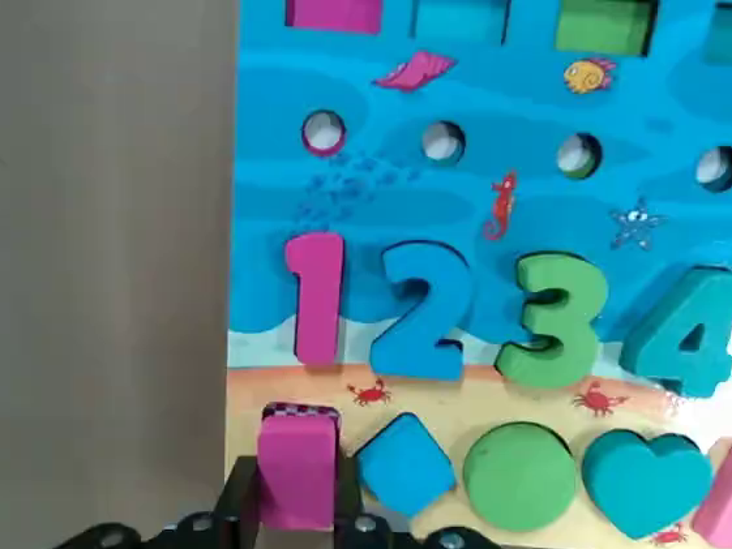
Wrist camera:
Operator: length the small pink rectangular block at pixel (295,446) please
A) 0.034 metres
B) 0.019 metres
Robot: A
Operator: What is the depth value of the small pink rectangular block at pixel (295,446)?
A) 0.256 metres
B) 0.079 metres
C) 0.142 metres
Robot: C
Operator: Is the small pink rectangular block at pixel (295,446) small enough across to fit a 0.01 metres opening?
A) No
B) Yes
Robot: A
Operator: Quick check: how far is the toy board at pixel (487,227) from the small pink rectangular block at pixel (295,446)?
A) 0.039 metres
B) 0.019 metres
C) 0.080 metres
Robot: C
